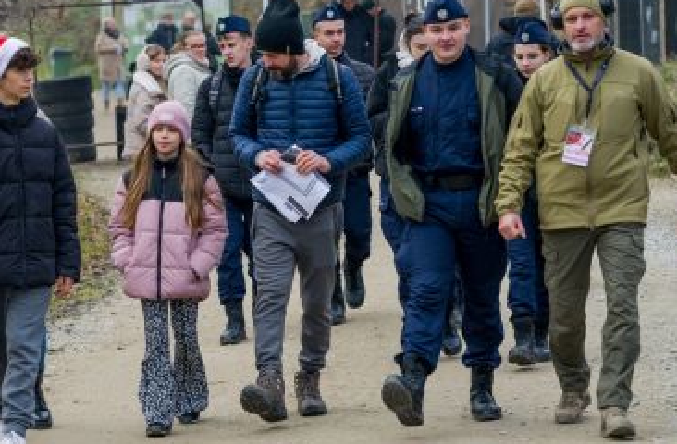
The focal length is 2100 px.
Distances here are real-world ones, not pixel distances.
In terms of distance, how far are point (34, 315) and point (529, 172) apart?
2190mm

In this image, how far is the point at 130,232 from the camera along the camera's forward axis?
31.0 feet

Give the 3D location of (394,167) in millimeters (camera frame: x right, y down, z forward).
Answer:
(247, -239, 9215)

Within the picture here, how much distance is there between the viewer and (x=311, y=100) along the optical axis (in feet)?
31.3

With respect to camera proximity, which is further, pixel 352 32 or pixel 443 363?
pixel 352 32

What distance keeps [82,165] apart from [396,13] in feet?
47.6

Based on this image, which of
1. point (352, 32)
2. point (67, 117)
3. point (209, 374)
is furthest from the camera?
point (67, 117)

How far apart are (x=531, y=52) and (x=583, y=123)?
2.22 metres

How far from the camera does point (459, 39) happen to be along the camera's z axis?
9.08m

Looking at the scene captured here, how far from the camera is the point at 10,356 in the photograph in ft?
29.3

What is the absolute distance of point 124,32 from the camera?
36646mm

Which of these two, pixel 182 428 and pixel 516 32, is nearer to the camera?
pixel 182 428

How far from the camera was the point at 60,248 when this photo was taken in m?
8.92

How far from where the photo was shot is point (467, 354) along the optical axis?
9.35 meters

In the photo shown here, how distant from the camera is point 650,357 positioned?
11.0 metres

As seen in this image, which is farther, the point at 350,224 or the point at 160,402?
the point at 350,224

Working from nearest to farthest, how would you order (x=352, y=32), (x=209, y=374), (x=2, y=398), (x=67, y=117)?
1. (x=2, y=398)
2. (x=209, y=374)
3. (x=352, y=32)
4. (x=67, y=117)

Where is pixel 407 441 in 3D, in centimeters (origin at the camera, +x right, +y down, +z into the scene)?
(29, 93, 895)

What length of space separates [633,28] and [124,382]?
26.2 m

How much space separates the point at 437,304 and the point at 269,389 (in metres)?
0.86

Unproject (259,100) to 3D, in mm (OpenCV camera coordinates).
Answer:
(-360, -554, 9586)

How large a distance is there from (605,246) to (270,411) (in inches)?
66.1

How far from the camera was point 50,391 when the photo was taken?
35.8ft
